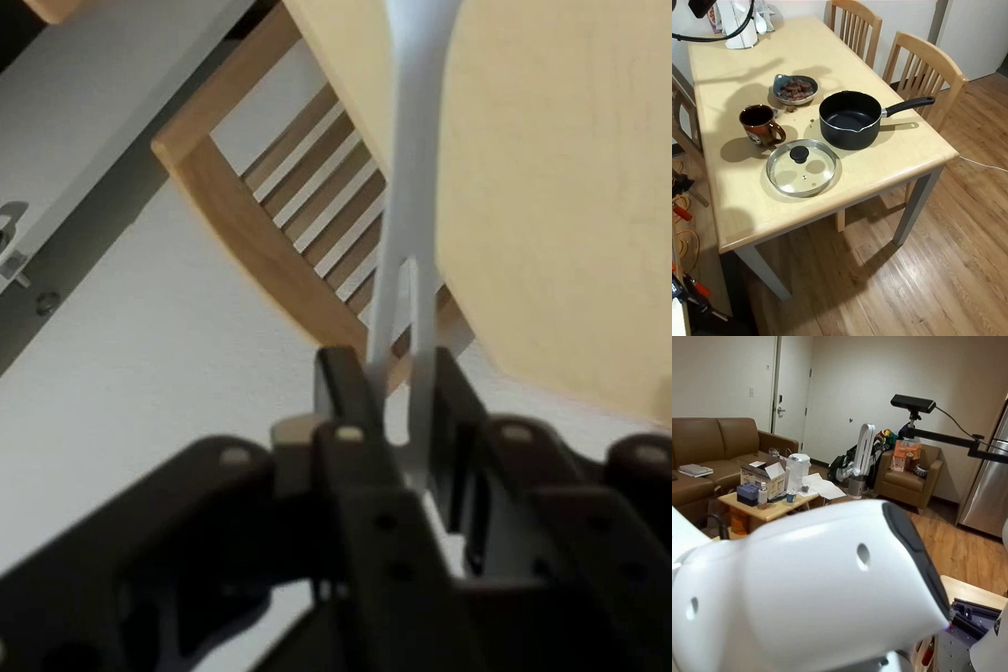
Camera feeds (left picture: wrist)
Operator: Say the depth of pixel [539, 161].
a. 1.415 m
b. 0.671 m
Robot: b
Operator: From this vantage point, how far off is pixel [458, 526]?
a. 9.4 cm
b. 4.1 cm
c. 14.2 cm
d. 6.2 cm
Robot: c
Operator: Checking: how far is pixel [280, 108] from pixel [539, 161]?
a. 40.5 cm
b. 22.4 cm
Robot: a
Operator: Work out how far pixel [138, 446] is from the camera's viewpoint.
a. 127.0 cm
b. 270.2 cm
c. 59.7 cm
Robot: a
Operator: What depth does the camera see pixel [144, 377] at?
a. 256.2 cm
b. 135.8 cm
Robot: b
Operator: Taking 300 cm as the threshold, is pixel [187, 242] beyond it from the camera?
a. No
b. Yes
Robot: a
